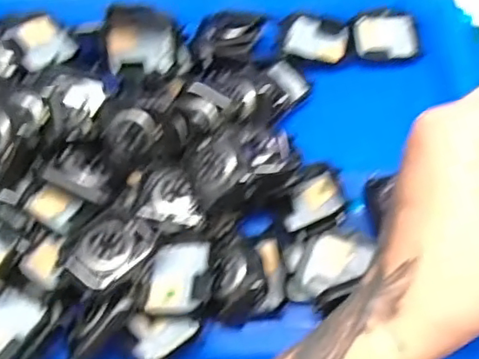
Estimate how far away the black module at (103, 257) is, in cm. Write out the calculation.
Edge pixels: (74, 280), (142, 220)
True size: about 4.6 cm
Size in the image = sqrt((142 - 74)^2 + (280 - 220)^2) = 91 px
Focal length: about 570 px
Depth = focal length * true size / size in the image = 570 * 4.6 / 91 = 28.8 cm
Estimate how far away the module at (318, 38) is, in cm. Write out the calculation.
Edge pixels: (280, 30), (348, 46)
True size: about 4.5 cm
Size in the image = sqrt((348 - 280)^2 + (46 - 30)^2) = 70 px
Depth = focal length * true size / size in the image = 570 * 4.5 / 70 = 36.6 cm
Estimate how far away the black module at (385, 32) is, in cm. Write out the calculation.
Edge pixels: (351, 35), (418, 35)
True size: about 4.3 cm
Size in the image = 418 - 351 = 67 px
Depth = focal length * true size / size in the image = 570 * 4.3 / 67 = 36.6 cm
